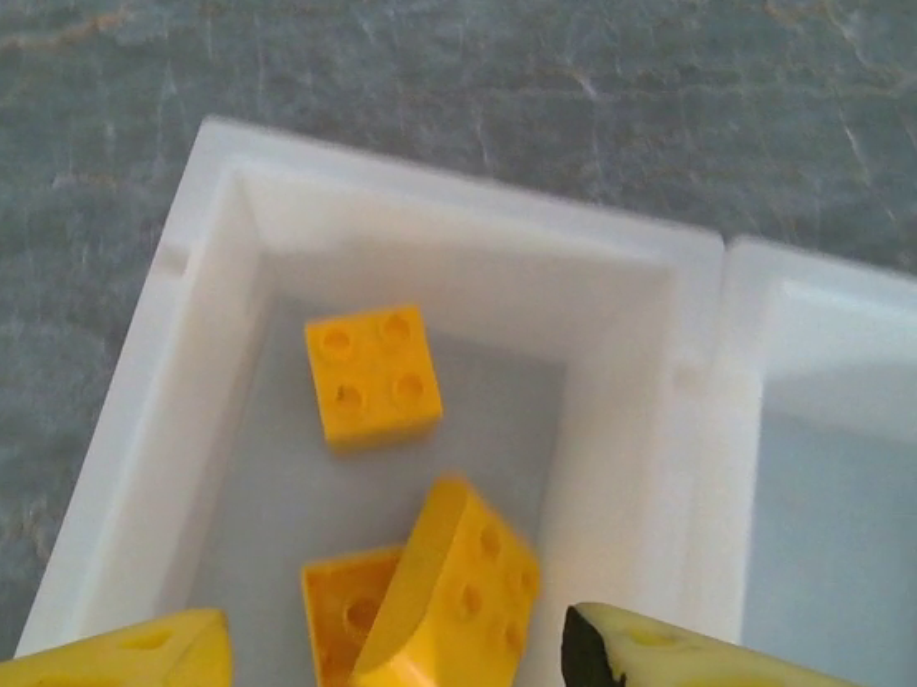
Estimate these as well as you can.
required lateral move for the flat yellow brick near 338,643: left
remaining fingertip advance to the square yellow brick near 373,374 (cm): 8.7
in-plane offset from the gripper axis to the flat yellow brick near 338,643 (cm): 1.3 left, 5.9 down
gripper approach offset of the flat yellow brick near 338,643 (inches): 2.2
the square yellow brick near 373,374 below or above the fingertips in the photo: above
